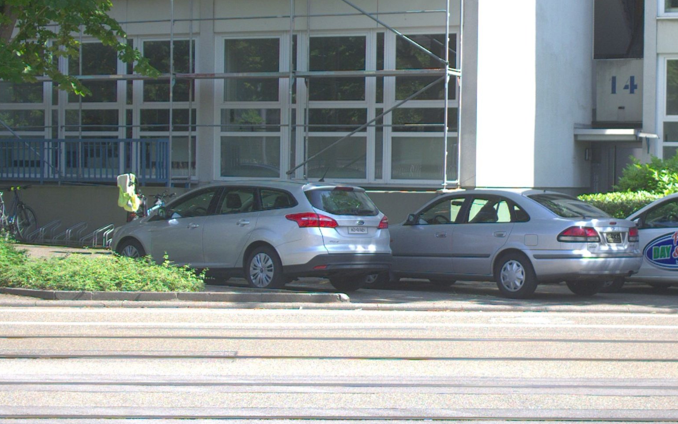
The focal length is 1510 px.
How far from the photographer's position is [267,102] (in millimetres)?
29589

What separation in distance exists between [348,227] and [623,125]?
17.0 meters

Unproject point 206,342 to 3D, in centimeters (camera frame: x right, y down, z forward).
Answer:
(-121, 118, 1379)

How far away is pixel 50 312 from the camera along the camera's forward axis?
56.0 ft

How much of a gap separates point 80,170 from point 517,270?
1435 cm

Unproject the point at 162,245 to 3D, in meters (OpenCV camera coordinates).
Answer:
(-2.44, 0.46, 20.93)

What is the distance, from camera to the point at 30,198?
29011mm

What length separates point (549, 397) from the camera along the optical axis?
10.7 meters

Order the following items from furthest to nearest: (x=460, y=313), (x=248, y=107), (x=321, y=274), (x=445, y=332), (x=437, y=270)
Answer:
(x=248, y=107) → (x=437, y=270) → (x=321, y=274) → (x=460, y=313) → (x=445, y=332)

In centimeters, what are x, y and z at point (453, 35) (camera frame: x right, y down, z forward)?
(211, -324, 2791)

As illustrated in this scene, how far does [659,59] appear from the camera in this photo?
33218 mm

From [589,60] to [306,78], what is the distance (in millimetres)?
8226

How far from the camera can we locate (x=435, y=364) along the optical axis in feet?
40.8

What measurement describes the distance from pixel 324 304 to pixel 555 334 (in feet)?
12.5

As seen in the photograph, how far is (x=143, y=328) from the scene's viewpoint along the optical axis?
601 inches

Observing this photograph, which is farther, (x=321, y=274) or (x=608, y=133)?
(x=608, y=133)

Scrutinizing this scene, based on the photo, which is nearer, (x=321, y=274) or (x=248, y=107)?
(x=321, y=274)

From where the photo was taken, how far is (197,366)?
1205 cm

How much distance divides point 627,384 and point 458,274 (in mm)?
9092

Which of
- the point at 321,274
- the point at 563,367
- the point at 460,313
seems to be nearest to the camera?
the point at 563,367

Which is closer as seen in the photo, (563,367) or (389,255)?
(563,367)

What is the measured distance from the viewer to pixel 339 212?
19.5m

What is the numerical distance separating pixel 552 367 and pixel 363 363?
155cm
